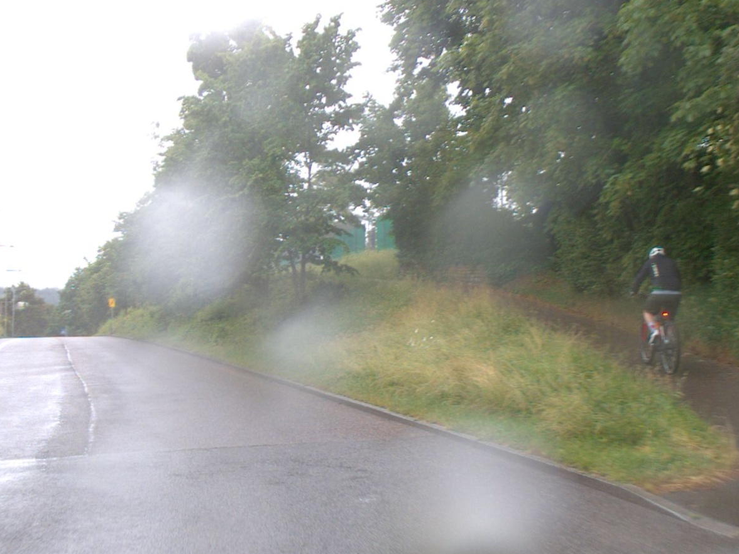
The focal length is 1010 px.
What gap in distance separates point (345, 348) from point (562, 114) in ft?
21.4

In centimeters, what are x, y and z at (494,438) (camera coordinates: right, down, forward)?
(129, 159, 1043)

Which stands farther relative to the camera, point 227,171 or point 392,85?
point 392,85

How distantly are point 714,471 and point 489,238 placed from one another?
23109 millimetres

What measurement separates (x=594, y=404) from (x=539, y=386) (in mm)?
1721

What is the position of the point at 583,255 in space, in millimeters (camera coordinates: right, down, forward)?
(5017, -471, 23683)

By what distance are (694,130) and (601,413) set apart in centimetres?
810

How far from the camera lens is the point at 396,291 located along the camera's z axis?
27.8 meters

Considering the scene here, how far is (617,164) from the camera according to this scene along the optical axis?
20.2 meters

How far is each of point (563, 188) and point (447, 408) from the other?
11375 millimetres

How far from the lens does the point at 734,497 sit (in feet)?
23.6

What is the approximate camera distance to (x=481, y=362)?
42.7 ft

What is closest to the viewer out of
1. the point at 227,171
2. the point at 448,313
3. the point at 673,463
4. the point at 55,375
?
the point at 673,463

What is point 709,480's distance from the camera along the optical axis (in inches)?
302

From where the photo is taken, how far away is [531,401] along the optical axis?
11.4m

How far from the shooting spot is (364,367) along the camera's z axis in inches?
675

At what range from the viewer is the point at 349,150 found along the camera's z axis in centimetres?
3276

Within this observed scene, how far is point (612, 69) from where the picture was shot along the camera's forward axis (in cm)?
1922

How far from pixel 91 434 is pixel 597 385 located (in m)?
5.77

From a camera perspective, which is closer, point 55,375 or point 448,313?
point 448,313

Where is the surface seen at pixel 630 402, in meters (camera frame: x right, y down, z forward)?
(2.50, 1.15, 9.65)

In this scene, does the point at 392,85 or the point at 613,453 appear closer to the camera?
the point at 613,453

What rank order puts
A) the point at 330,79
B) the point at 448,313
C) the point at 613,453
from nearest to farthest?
the point at 613,453, the point at 448,313, the point at 330,79
